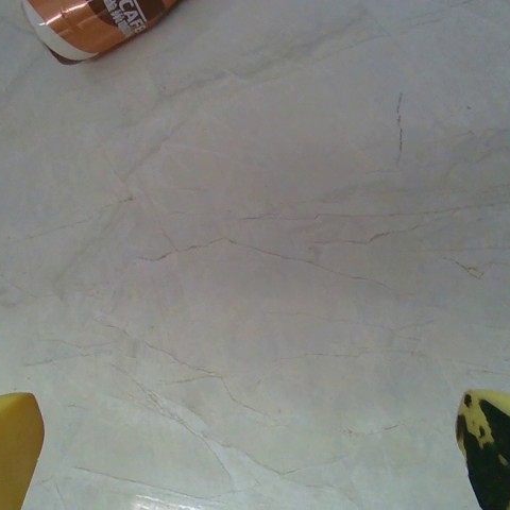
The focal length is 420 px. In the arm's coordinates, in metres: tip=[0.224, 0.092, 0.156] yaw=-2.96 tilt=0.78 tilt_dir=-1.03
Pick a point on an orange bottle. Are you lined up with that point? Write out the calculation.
Orange bottle: pixel (78, 29)
Spot straight below the gripper: (337, 386)
Gap right in the image ~ -0.158 m
Gap up in the image ~ 0.246 m
Image right, in the arm's axes = (cos(yaw), sin(yaw)) = (cos(-2.96), sin(-2.96)) = (-0.984, -0.181)
Image up, in the arm's axes = (-sin(yaw), cos(yaw)) = (0.181, -0.984)
Move = gap right * image right + gap up * image up = -0.158 * (-0.984, -0.181) + 0.246 * (0.181, -0.984) = (0.200, -0.213) m
New position = tip + move = (0.224, 0.092) + (0.200, -0.213) = (0.424, -0.121) m
Length of the move = sqrt(0.200**2 + (-0.213)**2) = 0.292 m
Lined up (within 0.02 m)? 0.292 >= 0.02, so no
